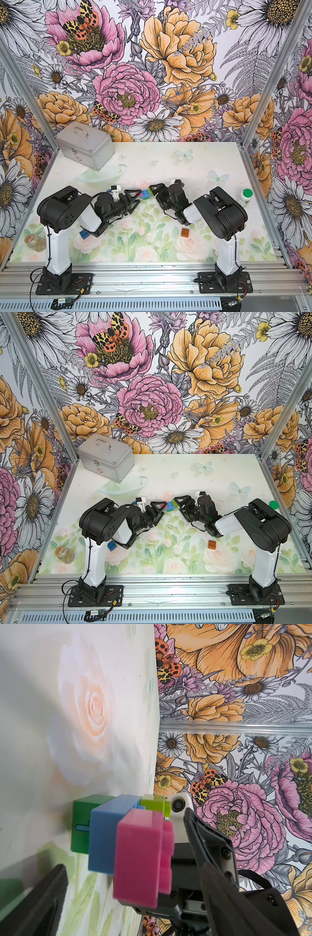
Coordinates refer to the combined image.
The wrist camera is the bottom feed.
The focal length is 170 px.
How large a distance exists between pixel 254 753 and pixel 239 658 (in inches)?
16.10

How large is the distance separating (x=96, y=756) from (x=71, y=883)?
8.0cm

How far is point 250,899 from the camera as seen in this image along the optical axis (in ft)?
0.712

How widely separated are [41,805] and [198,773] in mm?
743

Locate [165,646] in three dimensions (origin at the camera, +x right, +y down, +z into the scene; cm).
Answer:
(2.2, -32.3, 44.7)

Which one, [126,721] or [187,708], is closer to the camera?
[126,721]

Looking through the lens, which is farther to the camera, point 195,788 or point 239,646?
point 195,788

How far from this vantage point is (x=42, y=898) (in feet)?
0.214

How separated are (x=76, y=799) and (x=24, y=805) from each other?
0.125 ft

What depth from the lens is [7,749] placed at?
0.179 ft

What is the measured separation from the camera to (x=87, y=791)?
0.115 metres

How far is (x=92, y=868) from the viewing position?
8.4 cm

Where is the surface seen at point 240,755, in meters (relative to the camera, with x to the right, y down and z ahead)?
(0.355, -0.098, 0.789)

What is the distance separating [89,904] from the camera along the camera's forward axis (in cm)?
13.6

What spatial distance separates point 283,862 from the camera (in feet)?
2.231

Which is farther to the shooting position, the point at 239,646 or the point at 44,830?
the point at 239,646

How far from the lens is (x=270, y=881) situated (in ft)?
2.195
